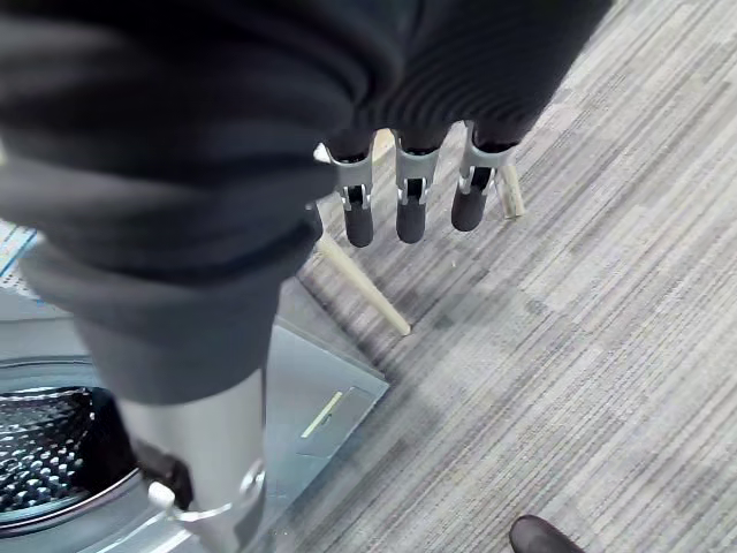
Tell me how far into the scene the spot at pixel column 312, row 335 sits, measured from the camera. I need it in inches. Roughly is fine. 20 in
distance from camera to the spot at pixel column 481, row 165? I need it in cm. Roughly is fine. 14 cm
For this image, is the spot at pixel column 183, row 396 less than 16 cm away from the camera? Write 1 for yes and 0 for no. 1
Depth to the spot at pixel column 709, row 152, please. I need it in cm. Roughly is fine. 66 cm
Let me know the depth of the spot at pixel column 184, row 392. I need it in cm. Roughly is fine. 7 cm
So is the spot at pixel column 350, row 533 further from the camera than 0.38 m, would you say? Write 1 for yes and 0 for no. 1
